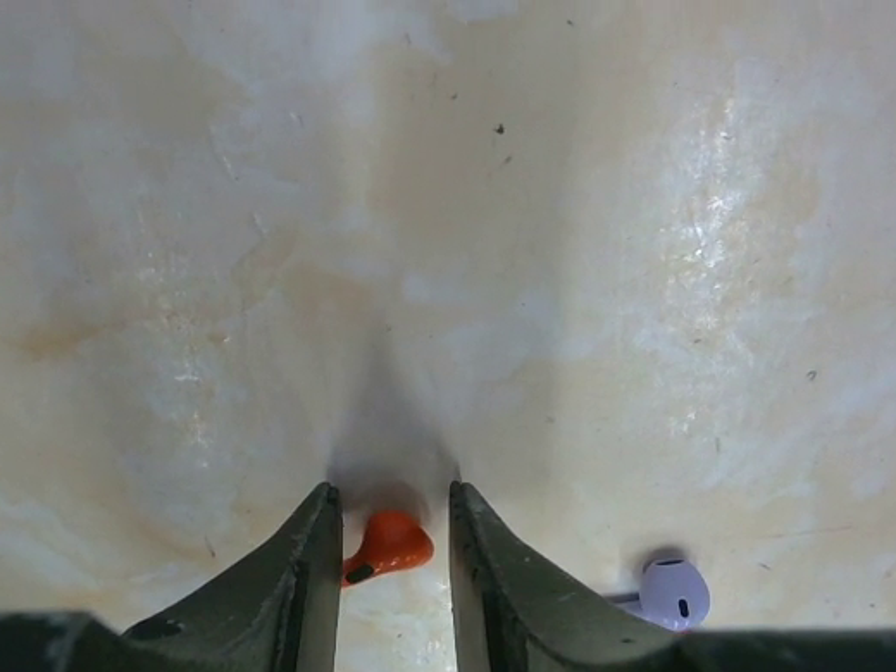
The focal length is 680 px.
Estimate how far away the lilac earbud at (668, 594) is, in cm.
14.7
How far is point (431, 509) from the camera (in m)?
0.153
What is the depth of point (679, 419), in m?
0.142
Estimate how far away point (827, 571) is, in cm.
16.1
